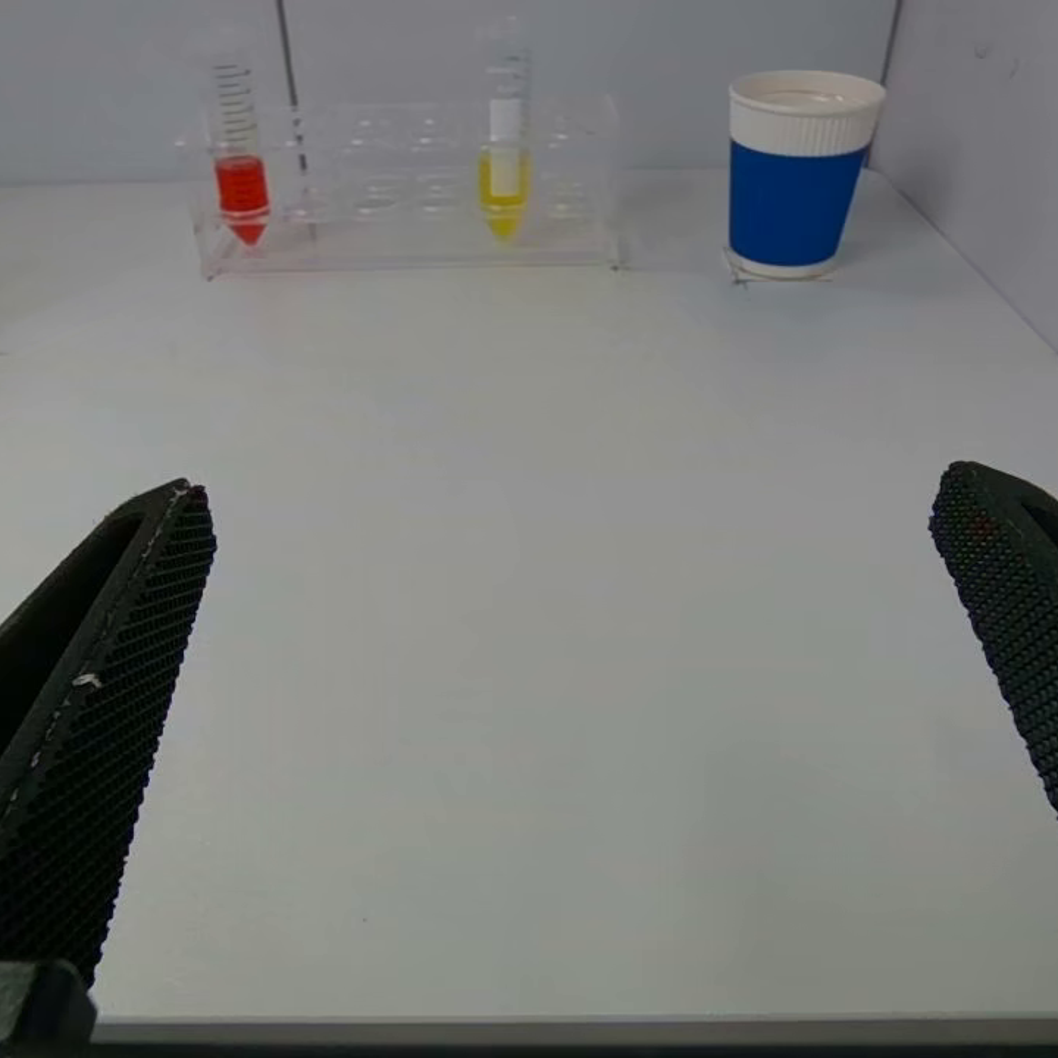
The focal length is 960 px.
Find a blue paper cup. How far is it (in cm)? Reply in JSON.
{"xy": [803, 112], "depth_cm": 45.6}
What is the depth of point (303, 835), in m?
0.251
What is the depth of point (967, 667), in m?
0.292
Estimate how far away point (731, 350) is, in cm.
45.8
